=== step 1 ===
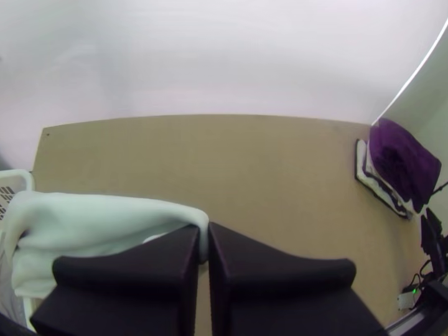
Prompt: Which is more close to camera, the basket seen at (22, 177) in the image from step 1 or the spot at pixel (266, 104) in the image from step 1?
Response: the basket seen at (22, 177) in the image from step 1

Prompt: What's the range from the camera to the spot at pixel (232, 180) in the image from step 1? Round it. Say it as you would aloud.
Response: forty-six centimetres

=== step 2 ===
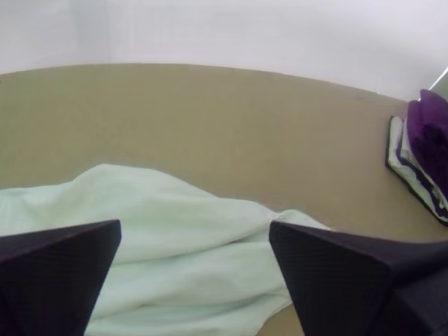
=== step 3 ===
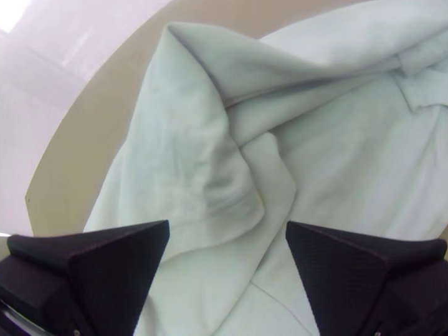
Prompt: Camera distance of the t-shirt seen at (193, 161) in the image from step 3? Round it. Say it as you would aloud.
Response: fourteen centimetres

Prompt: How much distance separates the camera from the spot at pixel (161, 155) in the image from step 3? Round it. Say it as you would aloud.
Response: fourteen centimetres

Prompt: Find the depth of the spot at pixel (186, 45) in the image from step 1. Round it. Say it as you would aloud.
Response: fifty centimetres

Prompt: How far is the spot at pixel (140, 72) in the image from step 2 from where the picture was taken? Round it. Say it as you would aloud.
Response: forty-four centimetres

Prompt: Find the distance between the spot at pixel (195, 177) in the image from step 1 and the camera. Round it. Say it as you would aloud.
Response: forty-four centimetres

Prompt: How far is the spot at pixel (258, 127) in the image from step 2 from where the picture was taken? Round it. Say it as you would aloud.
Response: forty-five centimetres

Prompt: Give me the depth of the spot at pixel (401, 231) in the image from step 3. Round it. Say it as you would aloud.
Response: thirteen centimetres

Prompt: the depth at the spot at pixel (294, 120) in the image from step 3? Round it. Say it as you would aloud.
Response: eighteen centimetres

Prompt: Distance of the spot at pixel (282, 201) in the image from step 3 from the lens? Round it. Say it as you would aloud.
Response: sixteen centimetres

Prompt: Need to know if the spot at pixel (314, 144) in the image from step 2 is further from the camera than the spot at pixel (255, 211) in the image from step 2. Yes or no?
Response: yes

